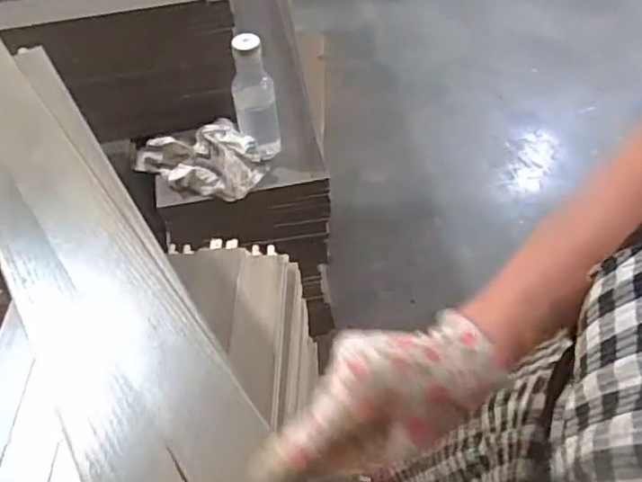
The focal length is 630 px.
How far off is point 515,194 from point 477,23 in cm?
72.2

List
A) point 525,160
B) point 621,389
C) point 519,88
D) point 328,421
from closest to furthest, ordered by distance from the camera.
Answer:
point 621,389, point 328,421, point 525,160, point 519,88

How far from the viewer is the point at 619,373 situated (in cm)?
26.9

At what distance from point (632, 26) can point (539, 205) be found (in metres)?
0.849

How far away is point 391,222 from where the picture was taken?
5.369 ft

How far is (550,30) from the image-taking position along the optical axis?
2.055 metres

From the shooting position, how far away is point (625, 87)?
181.9 cm

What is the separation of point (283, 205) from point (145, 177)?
0.222 meters

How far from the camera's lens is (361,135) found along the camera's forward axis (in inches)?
71.45

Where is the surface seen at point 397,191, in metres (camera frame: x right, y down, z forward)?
(0.206, -0.132, 1.698)

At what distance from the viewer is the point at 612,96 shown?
5.801 feet

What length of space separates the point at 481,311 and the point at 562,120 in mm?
1537

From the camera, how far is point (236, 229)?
1018 mm

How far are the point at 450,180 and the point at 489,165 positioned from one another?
12.5 centimetres

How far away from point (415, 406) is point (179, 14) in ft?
2.412

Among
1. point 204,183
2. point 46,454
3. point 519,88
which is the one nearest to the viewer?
point 46,454

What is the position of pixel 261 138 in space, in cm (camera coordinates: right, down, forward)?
(-9.4, -16.1, 99.7)

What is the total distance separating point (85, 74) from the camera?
37.53 inches

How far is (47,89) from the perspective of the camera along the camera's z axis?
1.942 ft

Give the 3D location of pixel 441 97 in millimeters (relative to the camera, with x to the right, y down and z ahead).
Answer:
(362, -433, 1908)

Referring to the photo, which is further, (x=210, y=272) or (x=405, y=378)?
(x=210, y=272)

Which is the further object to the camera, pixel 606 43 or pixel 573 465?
pixel 606 43

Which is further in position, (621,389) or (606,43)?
(606,43)
